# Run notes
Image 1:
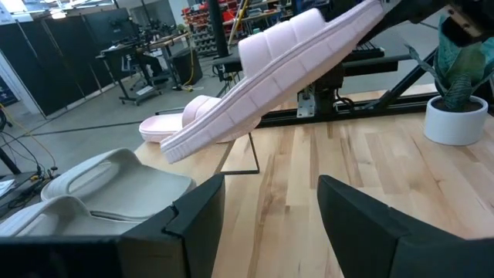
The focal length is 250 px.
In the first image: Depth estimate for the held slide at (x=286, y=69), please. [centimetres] 20.1cm
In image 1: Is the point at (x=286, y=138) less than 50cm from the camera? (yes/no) No
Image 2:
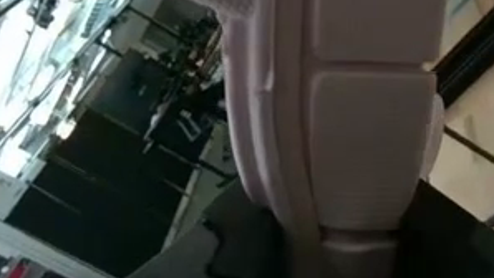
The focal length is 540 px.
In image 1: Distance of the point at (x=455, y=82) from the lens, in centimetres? 47.3cm
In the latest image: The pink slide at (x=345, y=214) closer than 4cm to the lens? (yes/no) No
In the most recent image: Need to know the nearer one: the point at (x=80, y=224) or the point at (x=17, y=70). The point at (x=17, y=70)
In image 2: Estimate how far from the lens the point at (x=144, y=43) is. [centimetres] 491.6cm
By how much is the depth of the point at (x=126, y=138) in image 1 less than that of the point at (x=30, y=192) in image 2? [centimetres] 236.9cm
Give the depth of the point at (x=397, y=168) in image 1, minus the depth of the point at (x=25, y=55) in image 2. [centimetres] -427.6cm
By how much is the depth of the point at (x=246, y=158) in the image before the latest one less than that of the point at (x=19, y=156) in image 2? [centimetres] 433.9cm
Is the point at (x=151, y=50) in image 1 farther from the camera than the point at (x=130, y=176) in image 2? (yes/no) No
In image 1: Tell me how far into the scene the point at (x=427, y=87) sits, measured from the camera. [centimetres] 70.4cm
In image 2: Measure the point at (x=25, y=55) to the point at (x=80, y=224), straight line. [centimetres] 176.9cm
